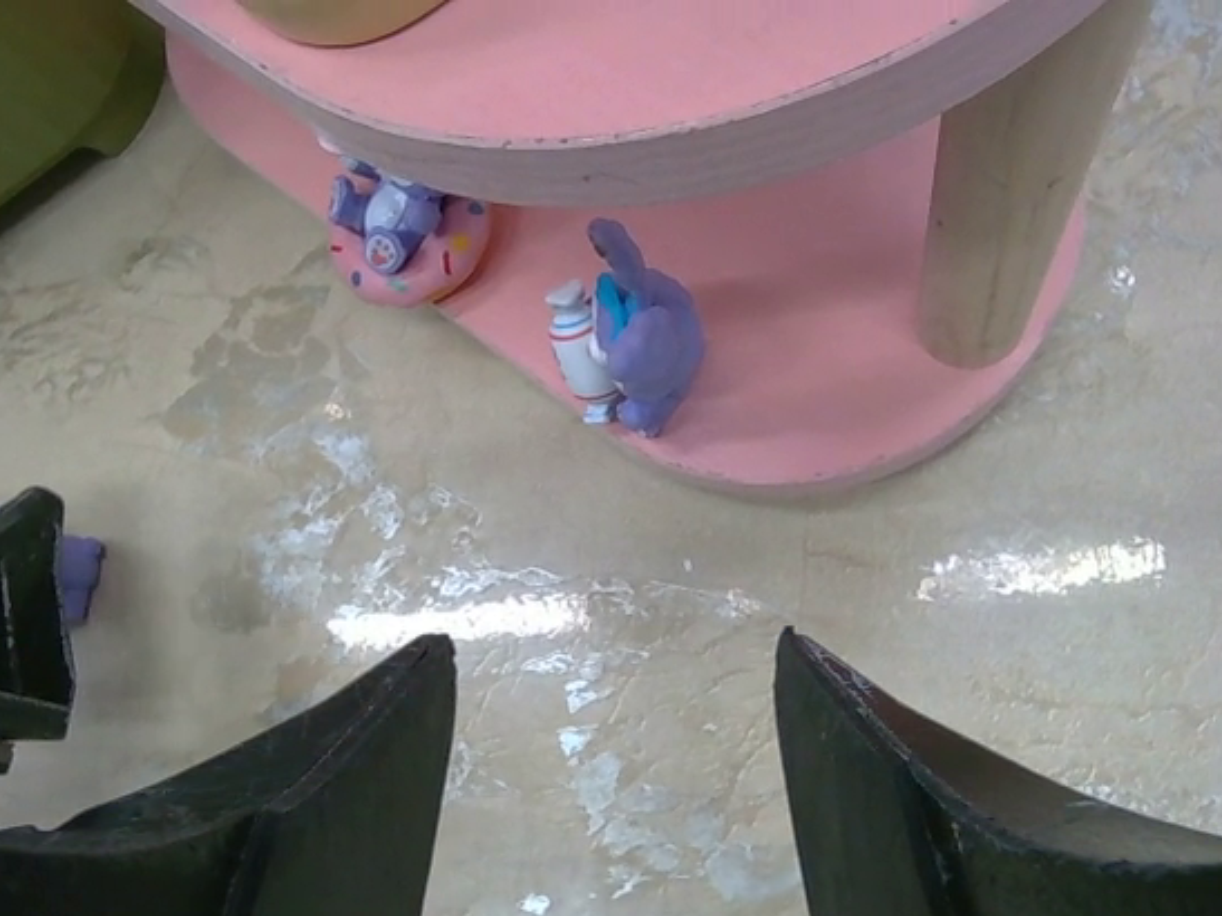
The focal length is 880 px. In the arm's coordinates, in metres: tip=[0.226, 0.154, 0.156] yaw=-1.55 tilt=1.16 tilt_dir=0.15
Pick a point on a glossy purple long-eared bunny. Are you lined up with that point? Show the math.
Glossy purple long-eared bunny: pixel (657, 351)
Spot straight below the gripper: (746, 718)
Gap right in the image ≈ 0.000 m
Gap up in the image ≈ 0.076 m
Image right, in the arm's axes = (cos(yaw), sin(yaw)) = (cos(-1.55), sin(-1.55)) = (0.021, -1.000)
Image up, in the arm's axes = (-sin(yaw), cos(yaw)) = (1.000, 0.021)
Move = gap right · image right + gap up · image up = 0.000 · (0.021, -1.000) + 0.076 · (1.000, 0.021) = (0.076, 0.002) m
Goal = tip + move = (0.226, 0.154) + (0.076, 0.002) = (0.302, 0.156) m
Distance to move = √(0.076² + 0.002²) = 0.076 m
Lined up (within 0.02 m)? 0.076 ≥ 0.02, so no
